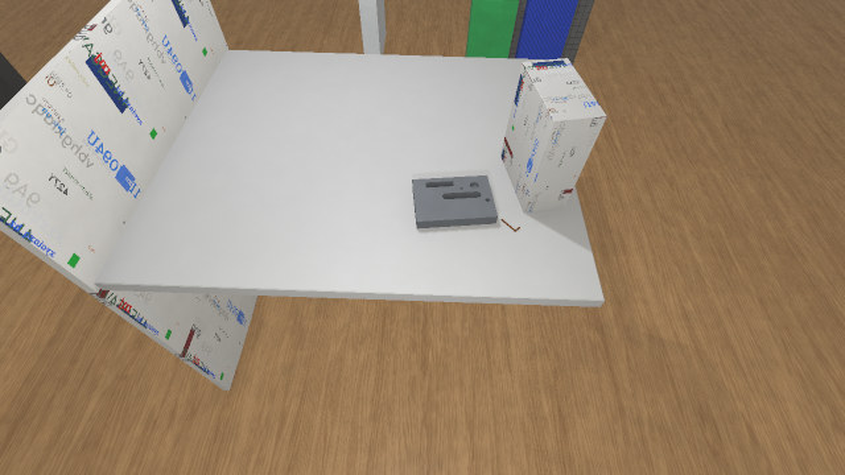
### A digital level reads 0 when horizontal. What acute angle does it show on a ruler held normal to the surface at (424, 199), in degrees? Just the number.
90

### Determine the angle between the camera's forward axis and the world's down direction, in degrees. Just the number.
36

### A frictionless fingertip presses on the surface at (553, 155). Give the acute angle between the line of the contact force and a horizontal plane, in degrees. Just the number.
0

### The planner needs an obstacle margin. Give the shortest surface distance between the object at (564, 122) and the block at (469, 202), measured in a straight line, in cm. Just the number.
5.8

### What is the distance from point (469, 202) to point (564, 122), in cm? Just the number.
25.8

